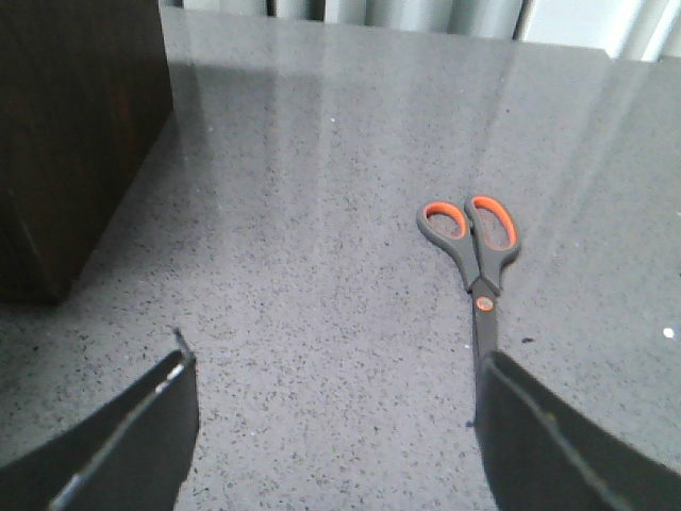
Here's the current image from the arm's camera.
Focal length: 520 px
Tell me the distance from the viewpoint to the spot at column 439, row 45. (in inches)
26.4 in
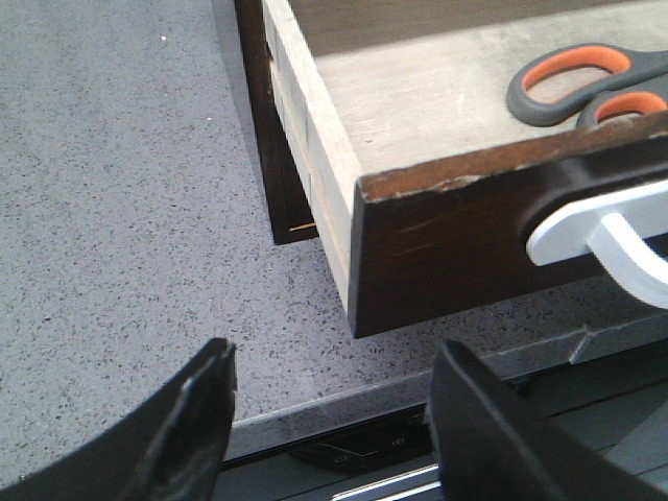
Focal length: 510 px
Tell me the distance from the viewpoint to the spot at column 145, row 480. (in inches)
2.5 in
